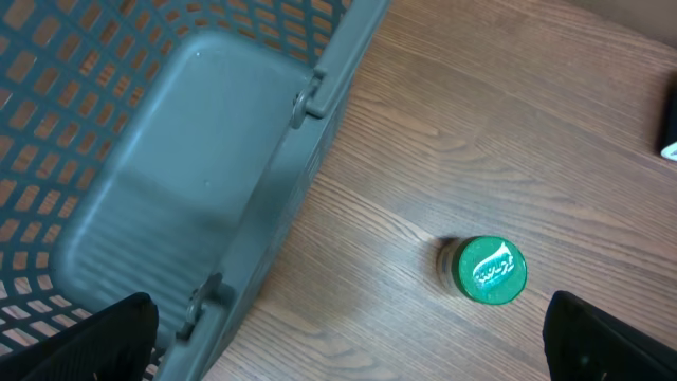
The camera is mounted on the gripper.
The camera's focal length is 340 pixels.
Prompt: What depth does the camera see the surface at (141, 304) at? Reply in plain English.
Response: Somewhere near 8.7 centimeters.

Prompt: Under 10 centimeters from the camera, the surface at (303, 130)? Write 1 for yes and 0 for no.
Response: 0

Prompt: What distance is the surface at (517, 140) from the camera at? Reply in plain English.
Response: Depth: 43.5 centimeters.

Prompt: camera to the surface at (273, 182) distance pls
Reply in plain English.
Response: Estimated at 15.2 centimeters.

Prompt: i need the depth for the surface at (464, 156)
Reply in plain English.
Response: Close to 43.3 centimeters.

Prompt: Depth-wise, how much farther is the surface at (224, 82) than the surface at (60, 319)? Reply in plain English.
Response: Around 9.2 centimeters, I think.

